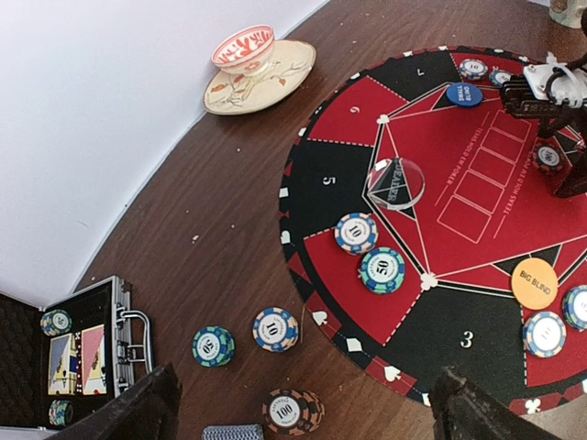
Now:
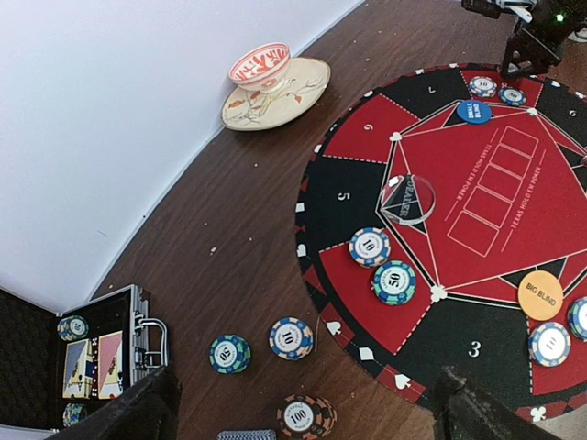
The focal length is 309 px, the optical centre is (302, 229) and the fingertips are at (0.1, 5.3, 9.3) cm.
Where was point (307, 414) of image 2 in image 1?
[293, 409]
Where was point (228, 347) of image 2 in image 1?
[211, 340]
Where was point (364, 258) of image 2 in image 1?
[350, 245]
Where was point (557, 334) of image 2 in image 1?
[552, 323]
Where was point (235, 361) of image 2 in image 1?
[218, 354]
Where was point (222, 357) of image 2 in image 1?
[205, 350]
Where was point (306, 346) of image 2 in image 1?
[291, 337]
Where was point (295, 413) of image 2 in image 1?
[281, 408]
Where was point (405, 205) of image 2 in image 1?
[393, 190]
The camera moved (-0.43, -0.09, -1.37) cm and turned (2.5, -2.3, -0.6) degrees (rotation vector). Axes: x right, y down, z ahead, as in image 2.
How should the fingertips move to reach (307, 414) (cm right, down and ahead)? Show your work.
Same point in image 1: (293, 409)
Lens distortion: too large to triangulate
Depth by eye ≈ 22.8 cm
Right of the camera ≈ 0.5 cm
Down from the camera ≈ 15.6 cm
From the fingertips = (right, down, depth) - fingertips = (0.5, 15.6, 22.8) - (0.1, 5.3, 9.3) = (0.4, 10.3, 13.5) cm
Would closing now pinch that exact spot? no
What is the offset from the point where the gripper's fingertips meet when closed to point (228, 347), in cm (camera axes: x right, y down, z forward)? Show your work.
Same point in image 1: (211, 340)
Lens distortion: small
Corrected for the turn = (211, 340) rotated by (-2.5, 2.3, 0.6) degrees = (222, 353)
Parallax in x = 222 - 228 = -6 px, too small to triangulate
Depth by eye ≈ 29.5 cm
Right of the camera ≈ -7.5 cm
Down from the camera ≈ 12.2 cm
From the fingertips = (right, down, depth) - fingertips = (-7.5, 12.2, 29.5) - (0.1, 5.3, 9.3) = (-7.6, 6.9, 20.2) cm
Would closing now pinch that exact spot? no
